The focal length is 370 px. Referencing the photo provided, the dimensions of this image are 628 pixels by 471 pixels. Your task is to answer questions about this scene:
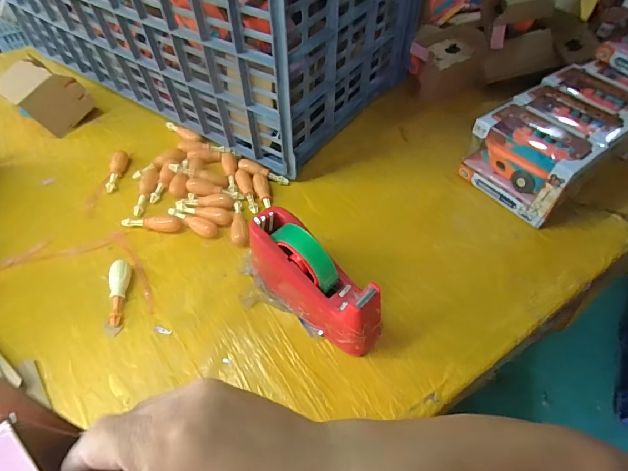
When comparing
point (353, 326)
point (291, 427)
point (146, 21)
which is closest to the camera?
point (291, 427)

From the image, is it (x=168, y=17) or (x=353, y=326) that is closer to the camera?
(x=353, y=326)

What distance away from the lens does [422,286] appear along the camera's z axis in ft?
1.789

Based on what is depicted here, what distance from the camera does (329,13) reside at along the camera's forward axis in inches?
21.42

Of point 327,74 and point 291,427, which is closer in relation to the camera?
point 291,427

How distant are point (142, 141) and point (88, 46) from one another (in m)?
0.235

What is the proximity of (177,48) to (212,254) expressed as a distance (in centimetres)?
33.4

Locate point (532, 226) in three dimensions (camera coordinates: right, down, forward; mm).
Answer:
(356, -15, 610)

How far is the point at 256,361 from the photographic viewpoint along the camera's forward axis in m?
0.469

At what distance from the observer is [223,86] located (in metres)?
0.603

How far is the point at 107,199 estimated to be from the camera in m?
0.646

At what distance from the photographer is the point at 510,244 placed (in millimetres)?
585

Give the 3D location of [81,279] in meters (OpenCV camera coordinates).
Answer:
(-0.338, 0.064, 0.544)

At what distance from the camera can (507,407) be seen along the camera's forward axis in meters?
1.141

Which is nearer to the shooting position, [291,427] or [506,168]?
[291,427]

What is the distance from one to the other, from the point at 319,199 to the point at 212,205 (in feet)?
0.584

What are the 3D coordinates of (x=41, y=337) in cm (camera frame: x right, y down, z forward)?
(-35.6, 13.4, 48.9)

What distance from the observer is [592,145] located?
0.557 m

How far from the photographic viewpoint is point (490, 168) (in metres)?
0.644

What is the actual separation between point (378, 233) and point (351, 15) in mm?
354

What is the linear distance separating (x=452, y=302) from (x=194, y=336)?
35.7 centimetres

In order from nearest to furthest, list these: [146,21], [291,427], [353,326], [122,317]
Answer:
[291,427]
[353,326]
[122,317]
[146,21]

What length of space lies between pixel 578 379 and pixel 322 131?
1066 millimetres
